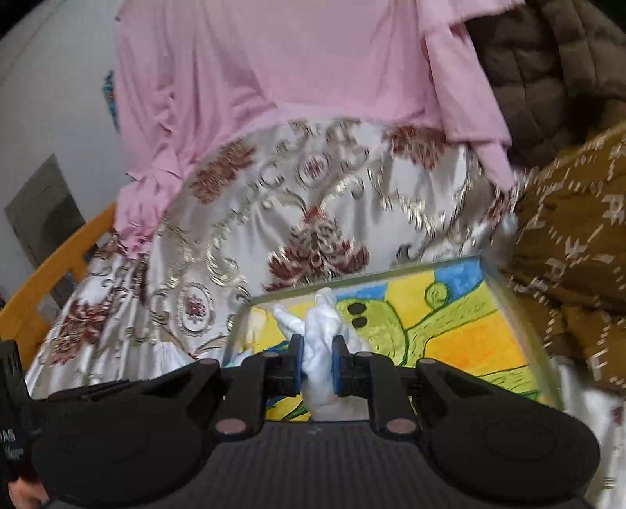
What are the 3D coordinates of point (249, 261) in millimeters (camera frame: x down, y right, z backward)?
(-16, -103, -434)

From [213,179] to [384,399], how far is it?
0.542 metres

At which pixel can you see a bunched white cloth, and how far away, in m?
[319,337], 0.131 m

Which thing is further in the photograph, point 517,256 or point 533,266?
point 517,256

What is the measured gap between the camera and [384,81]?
25.19 inches

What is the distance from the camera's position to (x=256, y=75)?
2.125ft

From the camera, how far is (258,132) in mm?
538

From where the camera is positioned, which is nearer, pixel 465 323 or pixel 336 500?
pixel 336 500

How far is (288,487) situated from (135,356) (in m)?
0.411

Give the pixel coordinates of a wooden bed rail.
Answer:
(51,274)

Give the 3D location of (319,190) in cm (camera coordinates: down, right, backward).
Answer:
(-12.5, 0.4, -43.5)

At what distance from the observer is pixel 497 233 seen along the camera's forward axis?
371 millimetres

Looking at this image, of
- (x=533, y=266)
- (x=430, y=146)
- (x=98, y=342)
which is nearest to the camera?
(x=533, y=266)

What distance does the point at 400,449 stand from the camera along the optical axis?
4.8 cm

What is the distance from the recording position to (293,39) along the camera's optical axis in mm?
607

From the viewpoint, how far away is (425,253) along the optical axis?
1.315ft

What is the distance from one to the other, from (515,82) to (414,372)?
1.994 ft

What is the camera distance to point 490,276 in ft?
1.095

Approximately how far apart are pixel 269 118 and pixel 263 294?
15.10 inches
